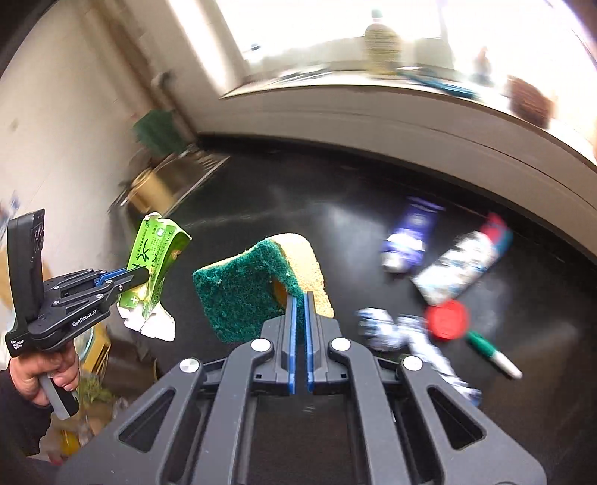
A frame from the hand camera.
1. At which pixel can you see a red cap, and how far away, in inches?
(446, 319), 8.3 inches
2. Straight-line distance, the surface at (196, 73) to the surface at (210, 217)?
Approx. 17.6 inches
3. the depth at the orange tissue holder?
I can't see the orange tissue holder here.
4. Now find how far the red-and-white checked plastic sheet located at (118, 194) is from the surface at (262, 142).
I can't find the red-and-white checked plastic sheet in this picture.
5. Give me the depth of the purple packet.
Approx. 11.7 inches
